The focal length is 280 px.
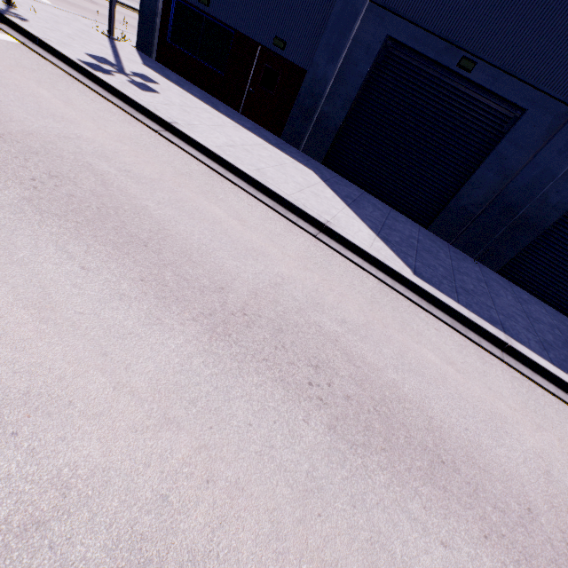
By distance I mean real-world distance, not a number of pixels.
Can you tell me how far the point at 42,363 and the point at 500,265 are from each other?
13166 mm

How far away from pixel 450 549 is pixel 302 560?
169cm

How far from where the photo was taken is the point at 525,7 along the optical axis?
7.80m

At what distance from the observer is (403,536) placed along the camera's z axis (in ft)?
9.10

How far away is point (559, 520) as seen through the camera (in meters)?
3.73

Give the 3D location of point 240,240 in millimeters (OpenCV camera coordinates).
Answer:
(-833, -816, 5383)

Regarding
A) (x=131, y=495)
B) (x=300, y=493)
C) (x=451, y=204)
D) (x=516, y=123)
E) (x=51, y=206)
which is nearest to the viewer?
(x=131, y=495)

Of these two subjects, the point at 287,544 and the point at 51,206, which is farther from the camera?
the point at 51,206

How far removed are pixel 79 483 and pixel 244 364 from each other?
5.79 ft

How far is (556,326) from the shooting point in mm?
9000

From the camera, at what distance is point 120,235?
4145 millimetres

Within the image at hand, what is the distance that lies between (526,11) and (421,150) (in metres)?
4.04

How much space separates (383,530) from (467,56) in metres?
12.0

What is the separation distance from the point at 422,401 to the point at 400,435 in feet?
2.90

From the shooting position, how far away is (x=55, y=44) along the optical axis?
832cm

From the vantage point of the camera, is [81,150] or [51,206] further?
[81,150]

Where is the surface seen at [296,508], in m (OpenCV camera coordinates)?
(0.12, 2.03, 2.57)

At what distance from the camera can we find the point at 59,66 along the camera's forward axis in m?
7.85

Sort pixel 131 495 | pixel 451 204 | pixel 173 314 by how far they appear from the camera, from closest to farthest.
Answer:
pixel 131 495
pixel 173 314
pixel 451 204

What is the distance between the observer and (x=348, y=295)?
5.60m

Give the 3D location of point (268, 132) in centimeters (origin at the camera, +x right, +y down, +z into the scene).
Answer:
(-64, -624, 1171)

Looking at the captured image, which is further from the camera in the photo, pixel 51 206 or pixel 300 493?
pixel 51 206

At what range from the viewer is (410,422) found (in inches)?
152
